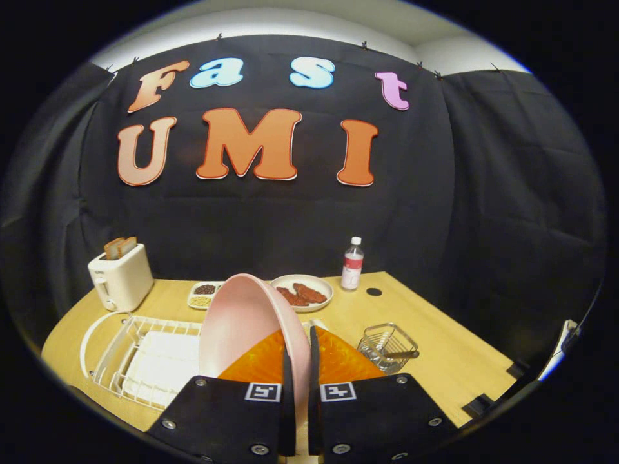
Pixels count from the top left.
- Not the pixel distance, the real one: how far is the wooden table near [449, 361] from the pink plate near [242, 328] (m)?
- ~0.465 m
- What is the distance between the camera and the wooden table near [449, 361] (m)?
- ~0.310 m
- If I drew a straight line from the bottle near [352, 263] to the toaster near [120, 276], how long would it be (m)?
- ~0.667 m
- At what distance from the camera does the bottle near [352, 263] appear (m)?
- ~0.638 m
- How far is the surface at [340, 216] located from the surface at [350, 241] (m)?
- ~0.123 m
